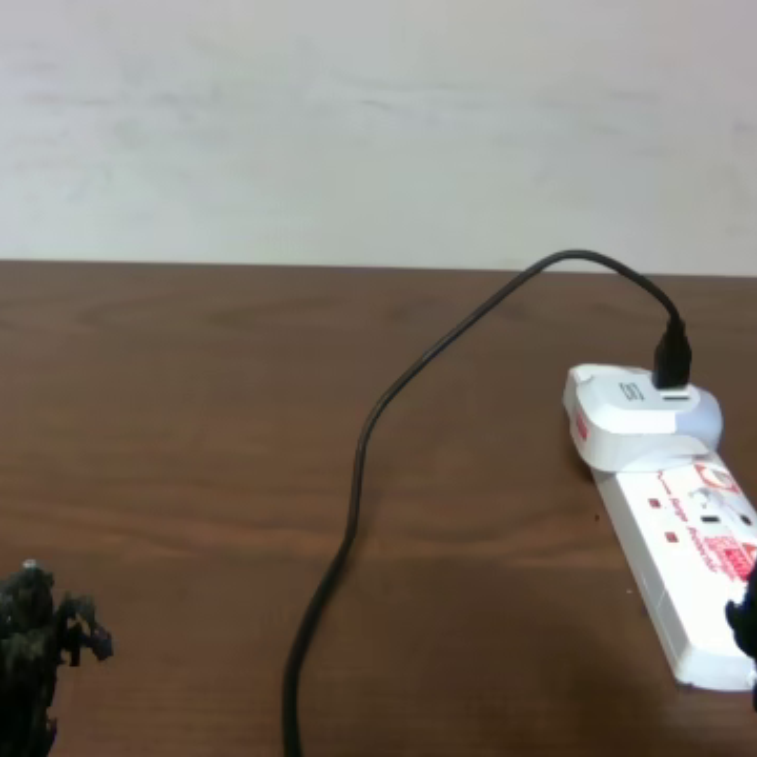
Question: How far does the hand need to go straight ahead to be even with the white adapter at <690, 526>?
Answer: 7.2 inches

Question: Is the white adapter at <690, 526> left or right of the robot hand?
Answer: right

